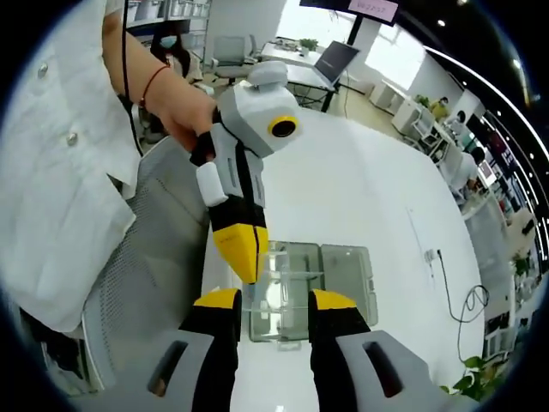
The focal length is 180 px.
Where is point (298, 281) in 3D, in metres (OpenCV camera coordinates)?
(0.041, 0.129, 0.309)

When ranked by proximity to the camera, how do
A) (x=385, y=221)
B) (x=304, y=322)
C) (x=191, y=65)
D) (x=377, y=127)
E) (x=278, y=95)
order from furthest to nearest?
(x=377, y=127) > (x=191, y=65) > (x=385, y=221) > (x=304, y=322) > (x=278, y=95)

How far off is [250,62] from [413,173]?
2.651 m

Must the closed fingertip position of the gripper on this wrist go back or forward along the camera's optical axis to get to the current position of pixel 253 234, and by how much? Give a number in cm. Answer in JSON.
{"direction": "forward", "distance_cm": 2.0}

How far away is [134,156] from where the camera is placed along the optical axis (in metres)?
0.182

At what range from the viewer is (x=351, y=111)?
2.748 m

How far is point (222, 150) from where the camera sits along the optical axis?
13.5 centimetres

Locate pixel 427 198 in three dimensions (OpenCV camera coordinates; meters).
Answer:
(0.639, -0.047, 0.563)

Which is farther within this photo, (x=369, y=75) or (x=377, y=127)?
(x=369, y=75)

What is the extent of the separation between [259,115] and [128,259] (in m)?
0.232

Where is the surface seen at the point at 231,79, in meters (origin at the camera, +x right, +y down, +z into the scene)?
(-0.608, -1.793, 1.973)

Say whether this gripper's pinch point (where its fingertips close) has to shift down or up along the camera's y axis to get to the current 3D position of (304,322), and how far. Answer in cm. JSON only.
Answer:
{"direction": "down", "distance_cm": 13.2}

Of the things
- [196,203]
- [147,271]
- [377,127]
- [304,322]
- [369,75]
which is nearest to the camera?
[147,271]

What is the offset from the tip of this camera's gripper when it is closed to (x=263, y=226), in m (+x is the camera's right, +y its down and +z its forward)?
(-0.015, -0.047, 0.043)

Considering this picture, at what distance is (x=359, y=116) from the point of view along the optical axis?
8.924 feet

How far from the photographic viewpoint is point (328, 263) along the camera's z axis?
0.309 meters

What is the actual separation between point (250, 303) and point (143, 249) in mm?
176

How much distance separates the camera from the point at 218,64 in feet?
6.299

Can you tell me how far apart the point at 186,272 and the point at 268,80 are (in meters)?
0.303

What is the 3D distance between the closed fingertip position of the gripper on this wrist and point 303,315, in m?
0.198

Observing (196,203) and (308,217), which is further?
(308,217)

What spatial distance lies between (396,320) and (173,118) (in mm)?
537

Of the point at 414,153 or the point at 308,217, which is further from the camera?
the point at 414,153

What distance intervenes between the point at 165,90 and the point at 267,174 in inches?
12.23

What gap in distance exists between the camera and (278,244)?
0.976 ft

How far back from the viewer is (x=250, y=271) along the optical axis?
133 millimetres

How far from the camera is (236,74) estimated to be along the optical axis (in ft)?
5.923
